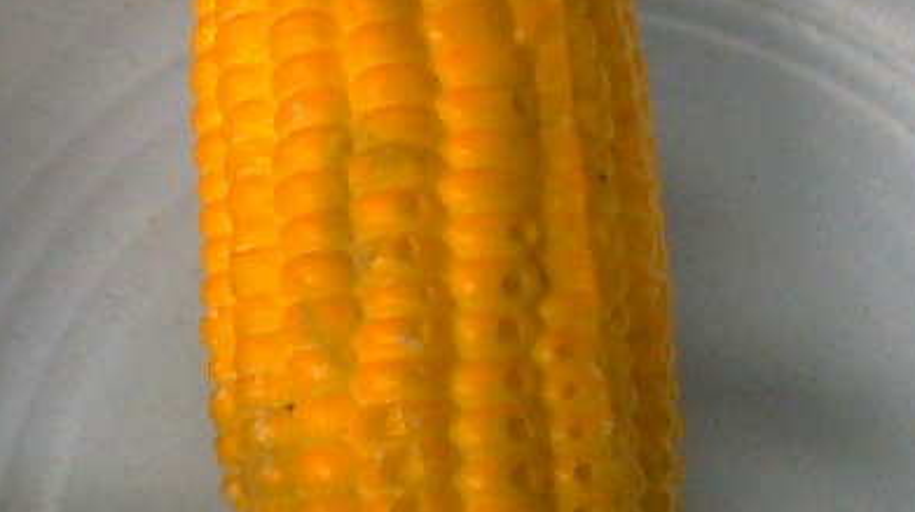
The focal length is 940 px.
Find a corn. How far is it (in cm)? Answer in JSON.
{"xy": [441, 298], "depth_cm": 7.8}
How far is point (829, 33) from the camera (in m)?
0.135
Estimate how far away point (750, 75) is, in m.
0.137
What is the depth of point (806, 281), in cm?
13.7
